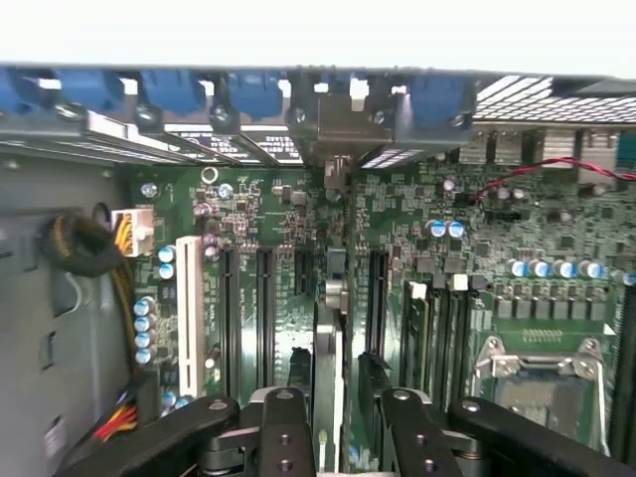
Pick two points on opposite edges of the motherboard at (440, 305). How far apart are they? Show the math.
Real span ~ 27.3 cm
Endpoints: (135, 327), (624, 292)
Apparent span = sqrt((624 - 135)**2 + (327 - 292)**2) = 490 px
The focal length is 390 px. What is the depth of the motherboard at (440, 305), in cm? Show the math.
Depth = focal length * real span / apparent span = 390 * 27.3 / 490 = 21.7 cm
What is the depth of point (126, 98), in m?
0.098
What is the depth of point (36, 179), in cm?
15.2
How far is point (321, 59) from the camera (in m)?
0.060
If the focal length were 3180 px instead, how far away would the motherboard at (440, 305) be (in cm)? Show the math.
Depth = focal length * real span / apparent span = 3180 * 27.3 / 490 = 177.2 cm
